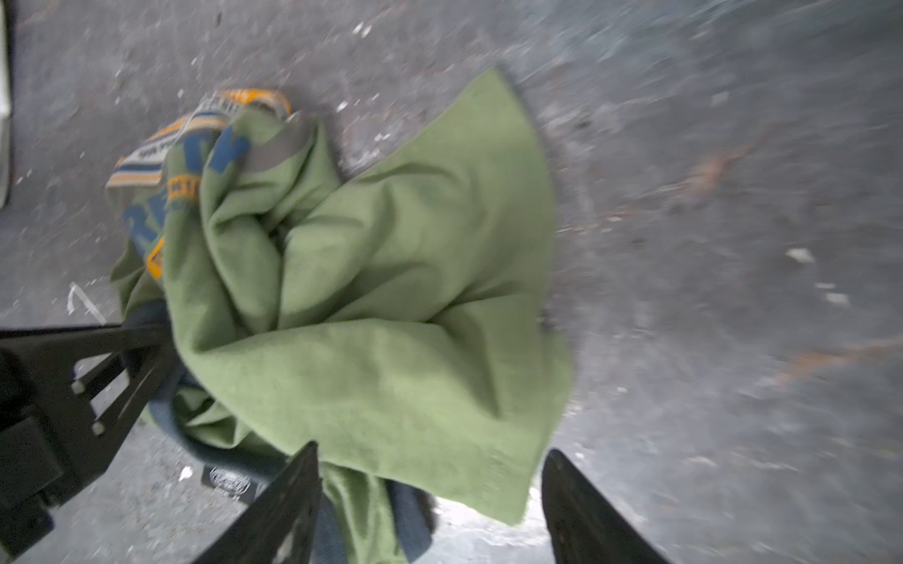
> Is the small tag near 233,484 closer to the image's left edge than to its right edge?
yes
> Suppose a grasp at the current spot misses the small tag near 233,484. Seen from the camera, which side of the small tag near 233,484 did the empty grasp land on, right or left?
right
